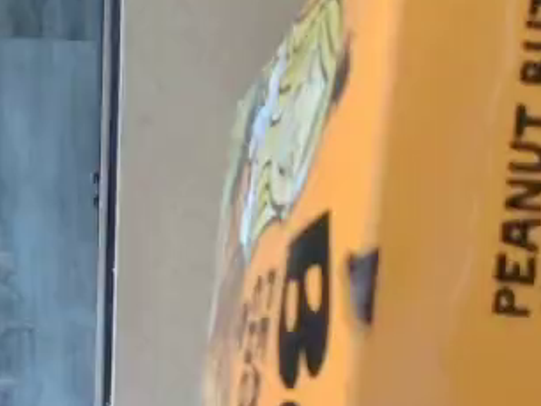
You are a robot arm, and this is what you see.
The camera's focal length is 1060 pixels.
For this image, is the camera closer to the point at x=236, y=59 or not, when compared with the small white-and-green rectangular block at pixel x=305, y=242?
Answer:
There isn't a small white-and-green rectangular block in this view.
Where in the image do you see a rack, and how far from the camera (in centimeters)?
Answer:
This photo doesn't show any rack.
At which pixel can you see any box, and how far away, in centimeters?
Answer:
x=478, y=263, 11 centimeters
